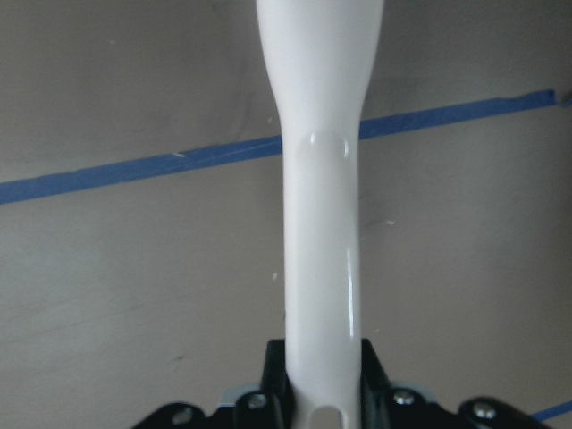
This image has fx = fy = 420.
depth of the point at (421,112)
Round it. Use a full sentence. The range from the camera to the point at (421,112) is 9 inches.
I want to know how far the point at (499,250) is from the camera. Round it. Use a full sentence. As far as I can tell, the point at (499,250) is 11 inches from the camera.
Depth check: which is nearer the camera, the point at (459,218) or the point at (70,212)? Use a full sentence. Between the point at (459,218) and the point at (70,212), the one closer to the camera is the point at (70,212).
Verify: the point at (64,281) has smaller depth from the camera than the point at (420,225). Answer yes or no. Yes.
